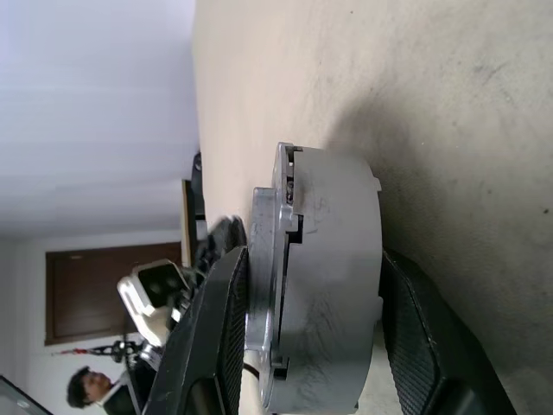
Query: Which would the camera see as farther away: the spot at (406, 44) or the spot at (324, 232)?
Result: the spot at (406, 44)
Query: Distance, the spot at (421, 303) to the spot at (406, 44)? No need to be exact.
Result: 3 inches
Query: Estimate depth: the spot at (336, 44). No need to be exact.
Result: 6 inches
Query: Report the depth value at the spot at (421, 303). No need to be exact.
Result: 3 inches
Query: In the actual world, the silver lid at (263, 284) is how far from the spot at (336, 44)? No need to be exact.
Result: 4 inches
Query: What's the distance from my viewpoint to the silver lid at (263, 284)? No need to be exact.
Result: 3 inches
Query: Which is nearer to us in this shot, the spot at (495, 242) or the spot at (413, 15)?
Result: the spot at (495, 242)
